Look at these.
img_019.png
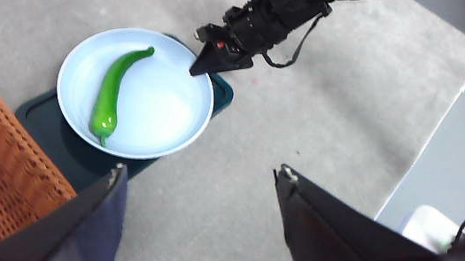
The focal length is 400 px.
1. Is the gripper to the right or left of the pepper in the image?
right
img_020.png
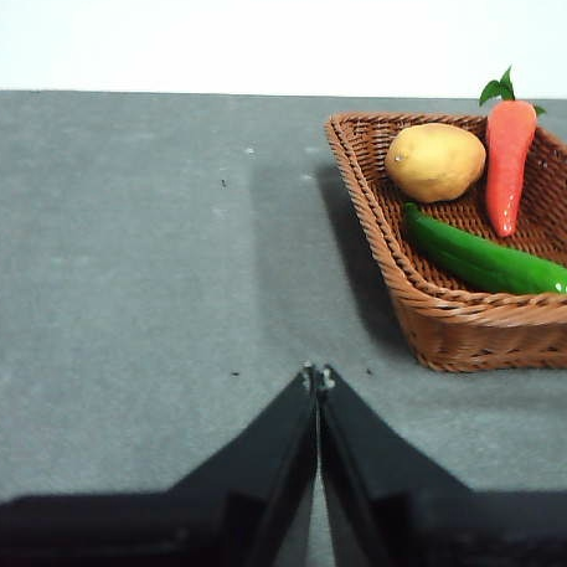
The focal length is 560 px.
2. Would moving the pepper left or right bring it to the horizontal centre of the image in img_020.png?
left
